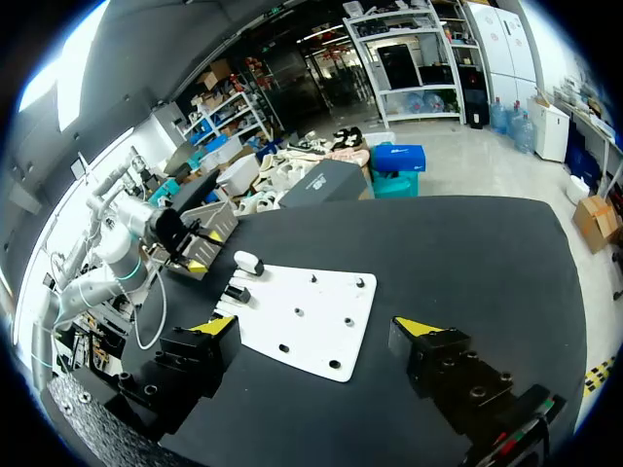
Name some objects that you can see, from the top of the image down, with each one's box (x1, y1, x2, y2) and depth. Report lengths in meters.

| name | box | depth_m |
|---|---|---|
| cardboard box | [279, 160, 371, 208] | 0.785 |
| white shoe | [256, 192, 276, 213] | 0.980 |
| white plastic part | [234, 251, 260, 275] | 0.359 |
| white board with holes | [215, 265, 377, 382] | 0.281 |
| black plastic part | [224, 285, 251, 304] | 0.332 |

